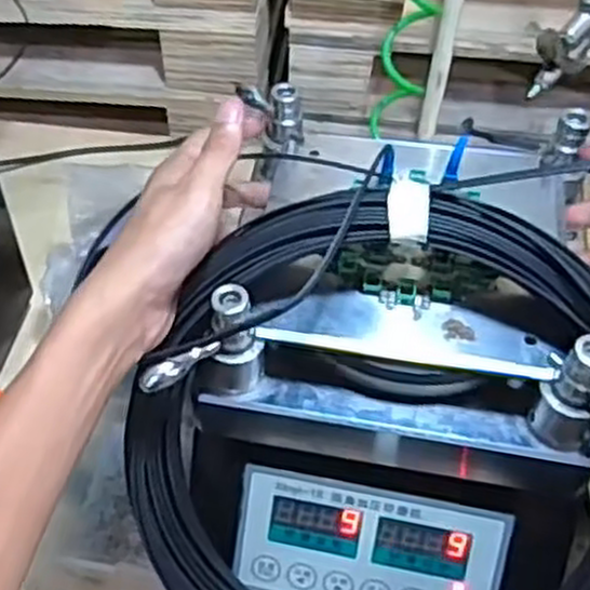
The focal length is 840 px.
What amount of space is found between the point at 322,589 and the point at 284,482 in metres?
0.072

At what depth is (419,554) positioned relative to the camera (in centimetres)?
50.6

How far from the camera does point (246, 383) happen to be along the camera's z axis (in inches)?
18.37

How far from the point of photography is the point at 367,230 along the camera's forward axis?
17.29 inches

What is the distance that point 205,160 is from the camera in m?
0.453

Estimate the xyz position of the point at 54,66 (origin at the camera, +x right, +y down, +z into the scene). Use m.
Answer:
(-0.324, -0.308, 1.095)

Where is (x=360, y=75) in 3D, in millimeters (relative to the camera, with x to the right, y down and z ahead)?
(73, -259, 1004)

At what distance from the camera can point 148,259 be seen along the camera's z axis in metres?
0.413

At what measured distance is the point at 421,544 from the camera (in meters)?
0.504

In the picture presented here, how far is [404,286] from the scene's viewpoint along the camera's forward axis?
1.546 ft

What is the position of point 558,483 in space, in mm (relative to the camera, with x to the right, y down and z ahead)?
(149, 109, 511)

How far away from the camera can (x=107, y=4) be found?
101.1cm

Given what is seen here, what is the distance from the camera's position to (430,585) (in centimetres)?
51.0

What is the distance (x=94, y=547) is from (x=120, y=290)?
324 mm

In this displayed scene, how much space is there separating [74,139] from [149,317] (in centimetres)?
60.1

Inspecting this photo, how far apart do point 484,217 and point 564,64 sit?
0.961ft
